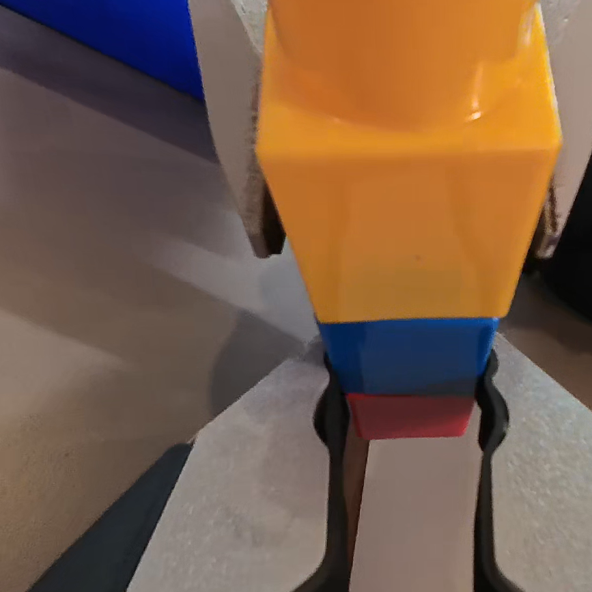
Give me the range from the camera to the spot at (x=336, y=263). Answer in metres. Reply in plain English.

The distance between the lens and the spot at (x=336, y=263) is 0.072 metres.

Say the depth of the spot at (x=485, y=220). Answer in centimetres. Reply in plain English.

Measured from the camera, the spot at (x=485, y=220) is 6.4 centimetres away.

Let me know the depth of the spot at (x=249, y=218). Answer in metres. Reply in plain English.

The estimated depth of the spot at (x=249, y=218) from the camera is 0.085 metres.

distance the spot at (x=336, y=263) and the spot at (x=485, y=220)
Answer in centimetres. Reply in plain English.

From the spot at (x=336, y=263) to the spot at (x=485, y=220) it is 1.9 centimetres.

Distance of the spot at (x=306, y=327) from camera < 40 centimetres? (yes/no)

Yes

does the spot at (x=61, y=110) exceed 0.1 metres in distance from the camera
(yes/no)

Yes

